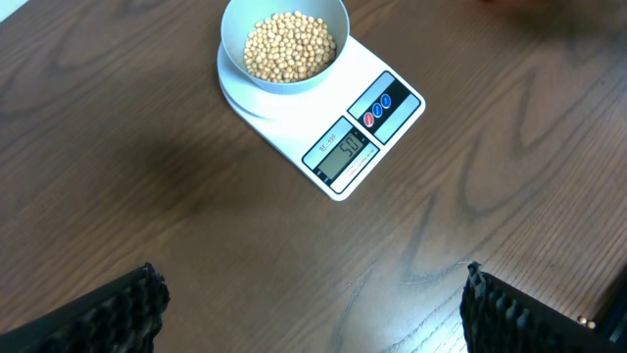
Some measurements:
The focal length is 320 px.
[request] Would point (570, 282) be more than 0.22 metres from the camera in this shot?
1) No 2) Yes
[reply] 2
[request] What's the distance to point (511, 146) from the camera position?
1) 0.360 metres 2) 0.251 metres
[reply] 1
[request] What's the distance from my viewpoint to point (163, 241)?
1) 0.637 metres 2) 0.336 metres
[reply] 2
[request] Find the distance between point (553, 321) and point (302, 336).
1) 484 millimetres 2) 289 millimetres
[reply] 2
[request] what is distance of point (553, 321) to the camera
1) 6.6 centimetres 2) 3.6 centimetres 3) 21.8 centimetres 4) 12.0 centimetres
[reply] 1
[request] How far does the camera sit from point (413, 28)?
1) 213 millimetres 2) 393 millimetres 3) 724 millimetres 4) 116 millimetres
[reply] 2
